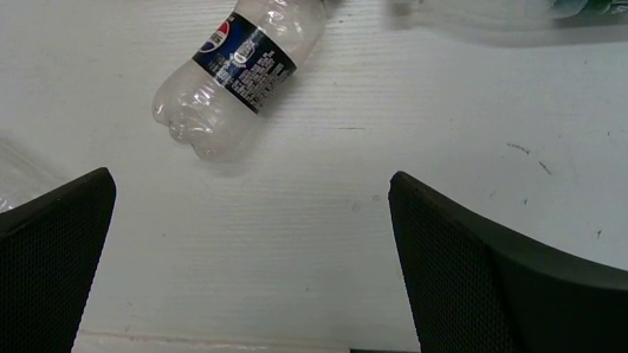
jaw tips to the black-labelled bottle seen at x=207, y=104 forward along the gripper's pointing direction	11.0 centimetres
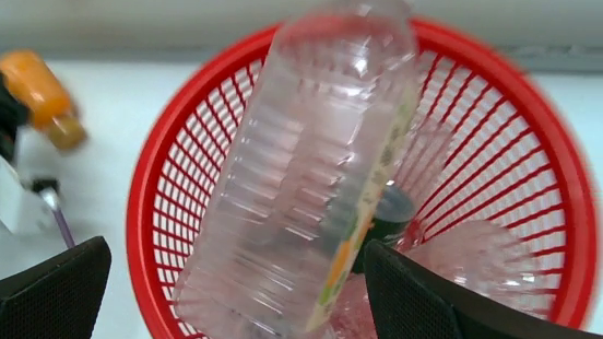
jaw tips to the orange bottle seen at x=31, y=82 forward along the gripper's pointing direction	33.0 centimetres
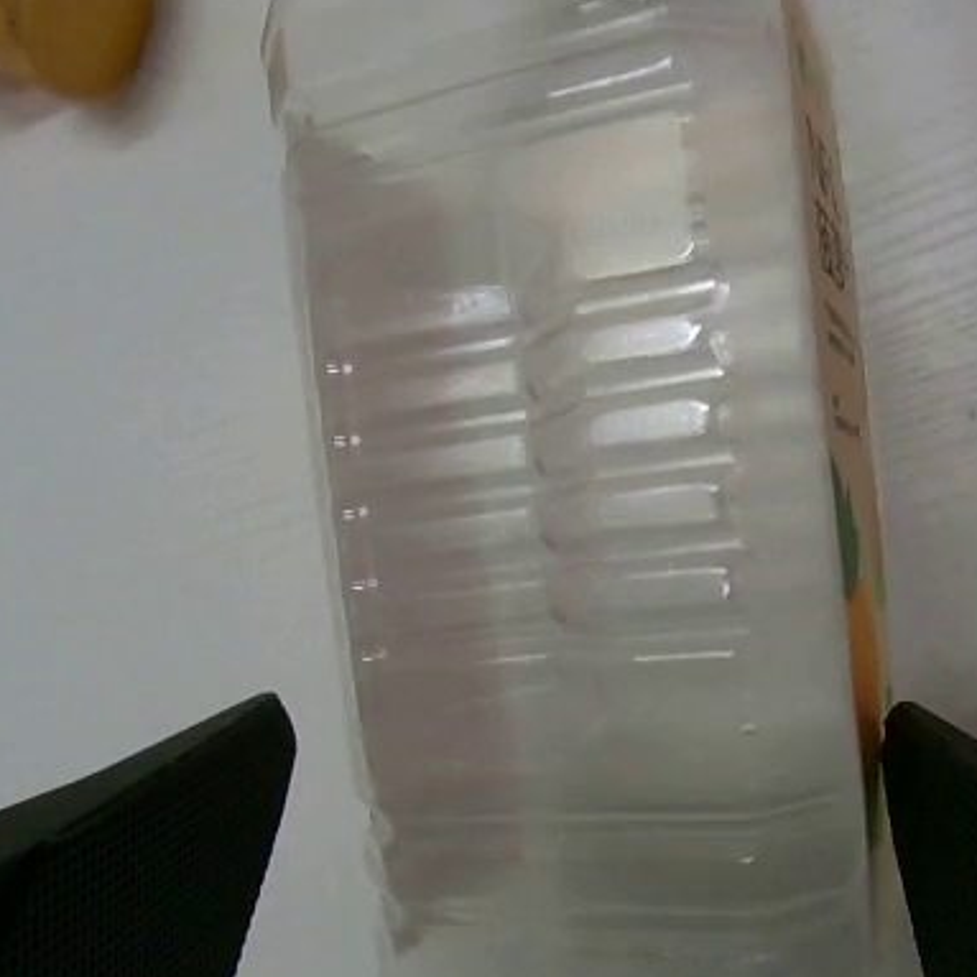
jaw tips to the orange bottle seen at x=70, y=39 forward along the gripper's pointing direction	15.0 centimetres
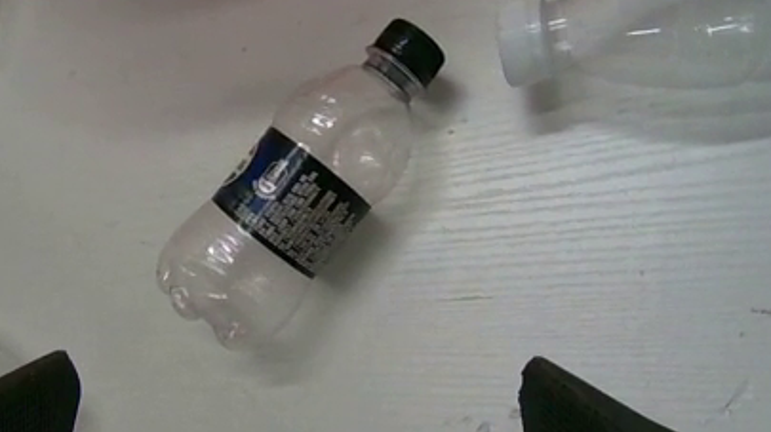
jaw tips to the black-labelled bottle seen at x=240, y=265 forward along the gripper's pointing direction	11.9 centimetres
